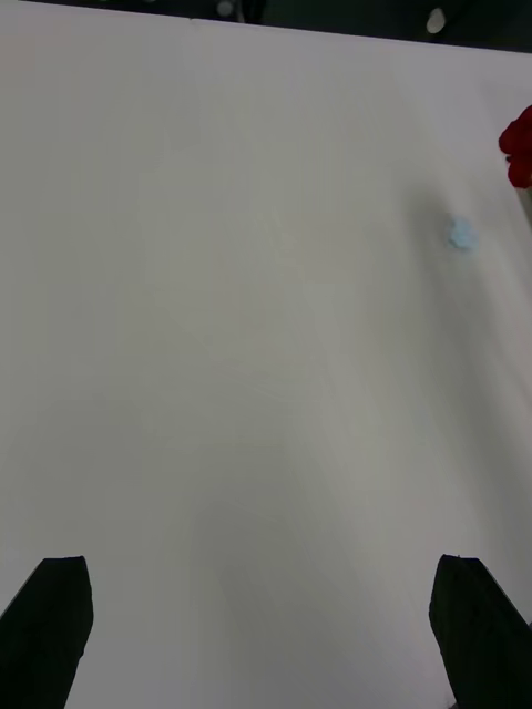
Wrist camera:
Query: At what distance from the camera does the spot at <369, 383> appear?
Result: 44.2 cm.
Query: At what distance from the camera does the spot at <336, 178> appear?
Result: 48.4 cm.
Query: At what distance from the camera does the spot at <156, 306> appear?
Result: 36.4 cm.
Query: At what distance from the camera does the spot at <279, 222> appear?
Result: 43.8 cm.
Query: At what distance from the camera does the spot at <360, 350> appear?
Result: 44.7 cm.
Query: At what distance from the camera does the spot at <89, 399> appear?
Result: 32.6 cm.
